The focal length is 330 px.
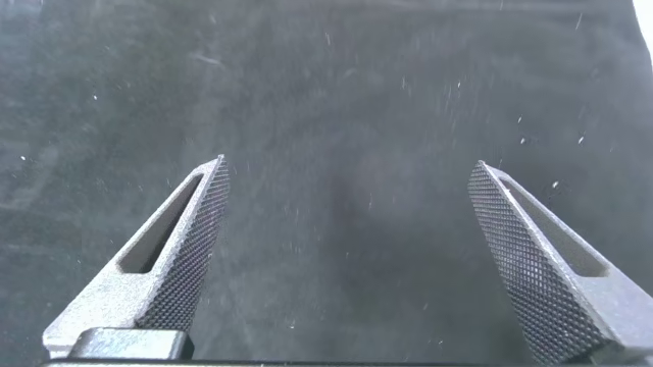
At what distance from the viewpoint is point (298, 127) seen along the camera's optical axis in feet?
0.752

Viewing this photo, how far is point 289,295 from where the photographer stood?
188 millimetres

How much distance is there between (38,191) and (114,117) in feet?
0.214

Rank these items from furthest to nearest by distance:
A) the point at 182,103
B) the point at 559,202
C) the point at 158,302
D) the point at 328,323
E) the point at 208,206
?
the point at 182,103 → the point at 559,202 → the point at 328,323 → the point at 208,206 → the point at 158,302

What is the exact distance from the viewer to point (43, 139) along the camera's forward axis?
8.68 inches

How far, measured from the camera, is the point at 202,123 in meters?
0.229

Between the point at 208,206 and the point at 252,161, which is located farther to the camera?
the point at 252,161

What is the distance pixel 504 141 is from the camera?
9.01 inches

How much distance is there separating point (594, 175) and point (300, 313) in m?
0.213

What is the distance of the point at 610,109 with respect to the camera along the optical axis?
241 mm

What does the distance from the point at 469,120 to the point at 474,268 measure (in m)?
0.104

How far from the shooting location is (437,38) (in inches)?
10.45

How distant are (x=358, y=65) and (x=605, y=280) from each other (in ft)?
0.695

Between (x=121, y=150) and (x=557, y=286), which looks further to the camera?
(x=121, y=150)

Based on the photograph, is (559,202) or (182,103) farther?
(182,103)

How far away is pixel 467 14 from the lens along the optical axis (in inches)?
10.93

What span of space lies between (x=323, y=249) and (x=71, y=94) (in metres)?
0.211

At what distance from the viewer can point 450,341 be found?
180 mm

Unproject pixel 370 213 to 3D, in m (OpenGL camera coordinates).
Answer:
(0.029, -0.017, -0.207)

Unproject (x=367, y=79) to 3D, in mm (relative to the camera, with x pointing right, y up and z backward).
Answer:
(33, 81, -247)

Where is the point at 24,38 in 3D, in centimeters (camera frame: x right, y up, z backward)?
(-22.9, 11.4, -25.2)

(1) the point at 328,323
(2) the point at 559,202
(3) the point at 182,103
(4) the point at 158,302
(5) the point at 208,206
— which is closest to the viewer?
(4) the point at 158,302

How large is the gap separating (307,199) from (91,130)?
156mm
